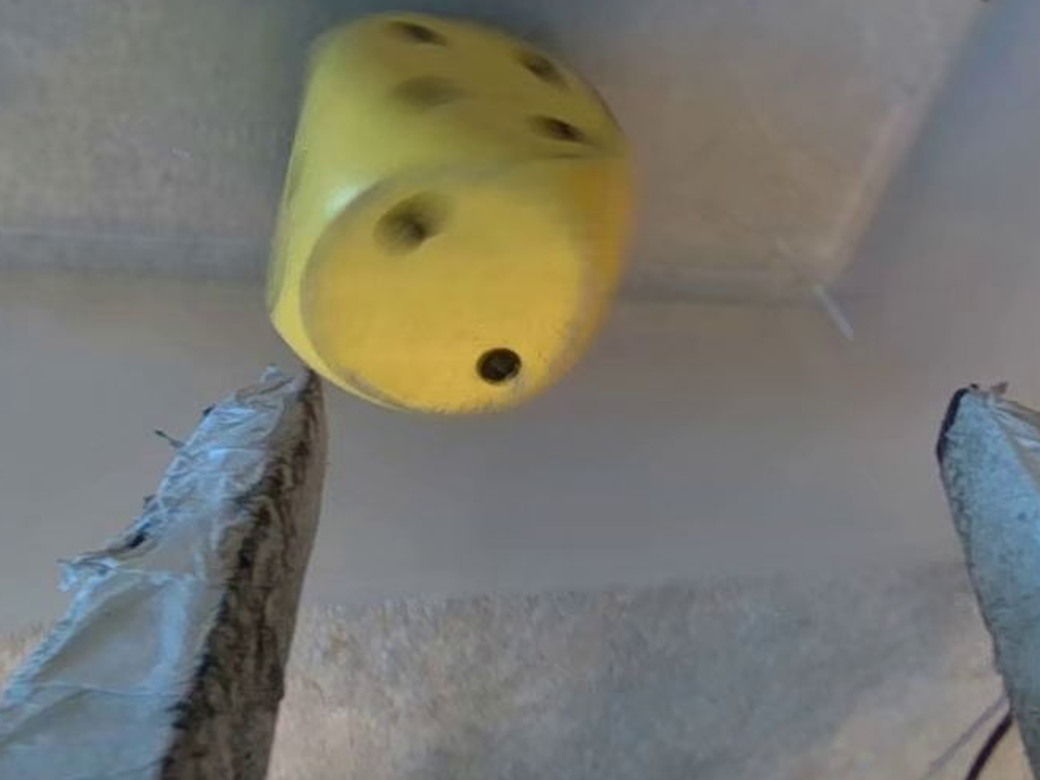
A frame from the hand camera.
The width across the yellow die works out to 53 mm.
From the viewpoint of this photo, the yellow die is 143 mm away.
